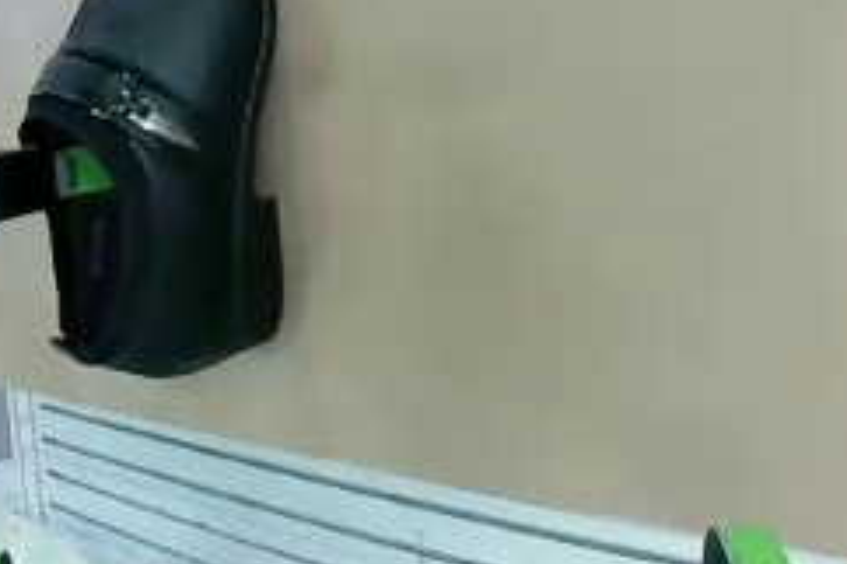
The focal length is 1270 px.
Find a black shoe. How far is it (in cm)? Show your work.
Location: (173, 267)
Opposite edges: (38, 85), (262, 79)
Apparent size = √((262 − 38)² + (85 − 79)²) = 224 px
True size ≈ 10.3 cm
Depth = focal length × true size / apparent size = 1270 × 10.3 / 224 = 58.4 cm
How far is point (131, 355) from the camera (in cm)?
56.4
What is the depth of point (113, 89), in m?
0.549
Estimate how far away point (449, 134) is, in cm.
50.0
